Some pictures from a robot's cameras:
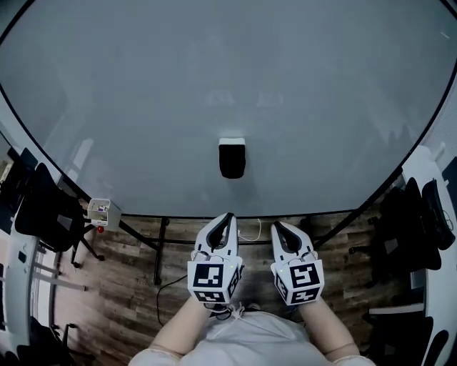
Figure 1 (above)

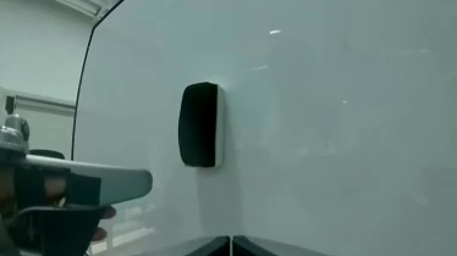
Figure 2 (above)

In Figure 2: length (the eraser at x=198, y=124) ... 10.3cm
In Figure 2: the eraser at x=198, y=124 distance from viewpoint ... 21.8cm
